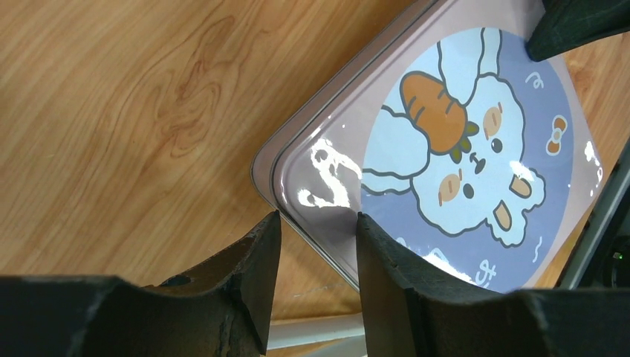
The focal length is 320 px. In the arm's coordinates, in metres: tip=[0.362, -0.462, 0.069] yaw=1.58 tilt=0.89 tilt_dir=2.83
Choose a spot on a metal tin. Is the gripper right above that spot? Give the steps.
Metal tin: at (438, 141)
Going straight down, the gripper lands at: (317, 219)
Error right in the image: about 0.064 m
Error up in the image: about 0.038 m
Image right, in the arm's axes = (cos(yaw), sin(yaw)) = (cos(1.58), sin(1.58)) = (-0.009, 1.000)
Image up, in the arm's axes = (-sin(yaw), cos(yaw)) = (-1.000, -0.009)
Move = error right * image right + error up * image up = 0.064 * (-0.009, 1.000) + 0.038 * (-1.000, -0.009) = (-0.039, 0.064) m
Target = tip + move = (0.362, -0.462) + (-0.039, 0.064) = (0.323, -0.398) m
Distance to move = sqrt((-0.039)^2 + 0.064^2) = 0.075 m
Lined up (within 0.02 m)? 0.075 >= 0.02, so no
